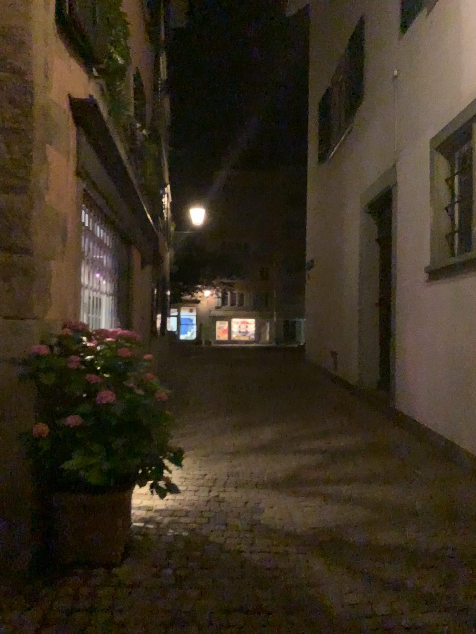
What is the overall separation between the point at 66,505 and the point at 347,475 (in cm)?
249

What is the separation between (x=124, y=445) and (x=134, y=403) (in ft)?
0.80

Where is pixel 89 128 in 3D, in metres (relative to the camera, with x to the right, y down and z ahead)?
(-1.03, -1.26, 3.69)

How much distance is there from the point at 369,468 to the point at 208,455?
1.47m

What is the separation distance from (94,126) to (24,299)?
1509 millimetres

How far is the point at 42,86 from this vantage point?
2986mm

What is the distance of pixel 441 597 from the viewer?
2.70 meters

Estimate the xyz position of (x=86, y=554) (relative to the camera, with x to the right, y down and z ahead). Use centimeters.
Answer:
(-83, 135, 293)

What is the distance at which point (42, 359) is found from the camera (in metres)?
2.81

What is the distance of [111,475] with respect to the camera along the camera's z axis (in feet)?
9.18

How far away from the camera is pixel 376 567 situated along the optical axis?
117 inches

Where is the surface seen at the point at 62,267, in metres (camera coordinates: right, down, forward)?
(-1.09, -0.27, 3.32)

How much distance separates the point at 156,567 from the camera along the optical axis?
2895 mm

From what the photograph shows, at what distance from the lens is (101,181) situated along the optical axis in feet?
13.4

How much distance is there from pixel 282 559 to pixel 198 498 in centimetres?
106

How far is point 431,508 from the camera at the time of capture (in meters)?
3.79

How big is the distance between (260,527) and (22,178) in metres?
2.58

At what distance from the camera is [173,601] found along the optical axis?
258 centimetres
